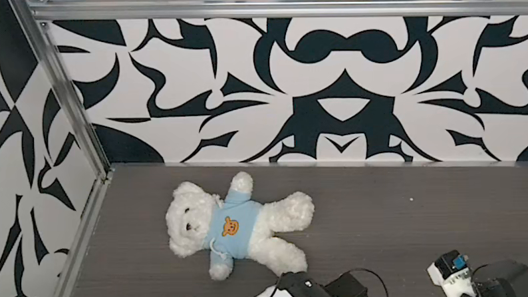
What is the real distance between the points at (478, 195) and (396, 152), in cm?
22.5
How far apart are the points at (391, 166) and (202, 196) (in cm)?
48.3
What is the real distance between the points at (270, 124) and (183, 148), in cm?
22.9
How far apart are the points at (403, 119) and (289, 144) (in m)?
0.28
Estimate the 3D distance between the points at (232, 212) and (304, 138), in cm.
30.6
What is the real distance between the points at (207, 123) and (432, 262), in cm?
69.1
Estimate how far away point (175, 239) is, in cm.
103.4
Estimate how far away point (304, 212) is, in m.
0.99
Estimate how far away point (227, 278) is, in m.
1.01
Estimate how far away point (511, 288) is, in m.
0.58
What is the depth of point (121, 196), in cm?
120.5
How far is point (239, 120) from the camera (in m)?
1.17
